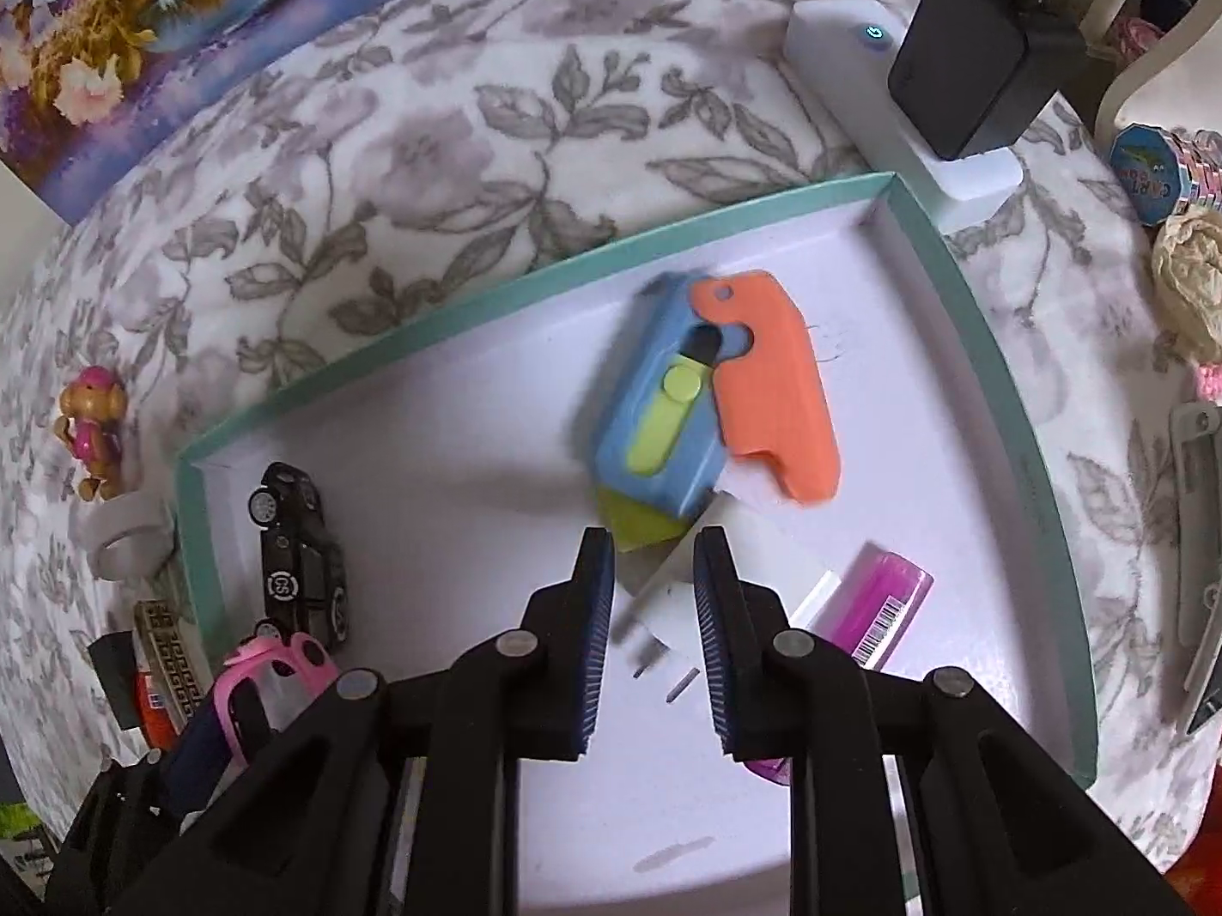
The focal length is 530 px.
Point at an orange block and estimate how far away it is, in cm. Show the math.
Position in the image: (769, 394)
Edges: (741, 274), (792, 498)
Size in the image = √((792 - 741)² + (498 - 274)²) = 230 px
Real size ≈ 6.7 cm
Distance = focal length · real size / size in the image = 530 · 6.7 / 230 = 15.4 cm
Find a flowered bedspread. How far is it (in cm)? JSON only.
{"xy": [517, 115], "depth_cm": 20.2}
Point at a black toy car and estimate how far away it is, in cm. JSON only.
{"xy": [302, 561], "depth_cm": 14.0}
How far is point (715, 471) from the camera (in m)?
0.147
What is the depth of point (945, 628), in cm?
14.5
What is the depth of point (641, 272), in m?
0.166
